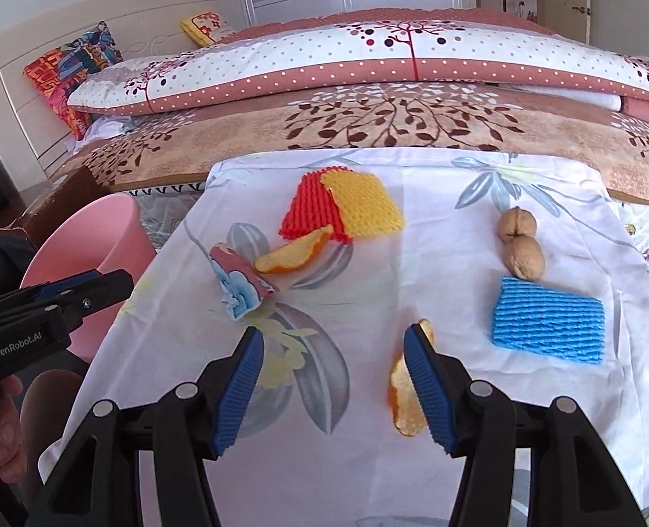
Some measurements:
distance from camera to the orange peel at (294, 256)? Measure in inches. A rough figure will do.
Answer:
9 inches
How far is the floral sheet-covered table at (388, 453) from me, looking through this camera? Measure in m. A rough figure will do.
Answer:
0.14 metres
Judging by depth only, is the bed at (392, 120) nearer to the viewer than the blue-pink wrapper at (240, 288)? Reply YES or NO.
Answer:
NO
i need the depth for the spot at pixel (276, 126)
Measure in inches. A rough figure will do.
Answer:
17 inches
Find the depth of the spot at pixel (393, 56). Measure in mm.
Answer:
444 millimetres
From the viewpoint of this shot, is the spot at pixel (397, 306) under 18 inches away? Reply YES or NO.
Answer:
YES
